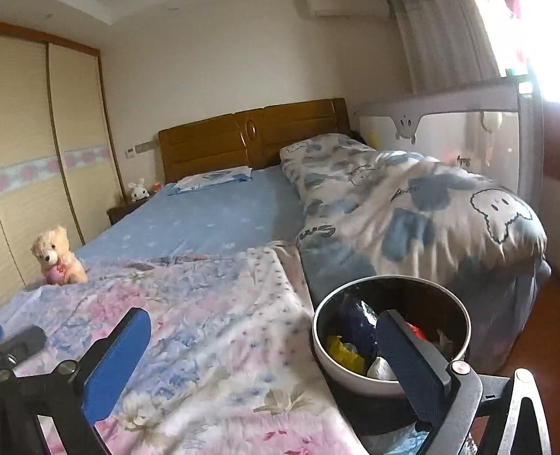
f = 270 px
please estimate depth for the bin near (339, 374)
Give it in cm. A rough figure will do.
24 centimeters

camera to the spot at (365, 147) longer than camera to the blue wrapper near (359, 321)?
Yes

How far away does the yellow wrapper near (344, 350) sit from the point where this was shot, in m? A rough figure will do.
0.31 meters

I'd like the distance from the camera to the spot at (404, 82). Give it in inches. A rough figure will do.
85 inches

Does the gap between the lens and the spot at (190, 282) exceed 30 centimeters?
Yes

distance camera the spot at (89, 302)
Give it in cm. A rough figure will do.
46 centimeters

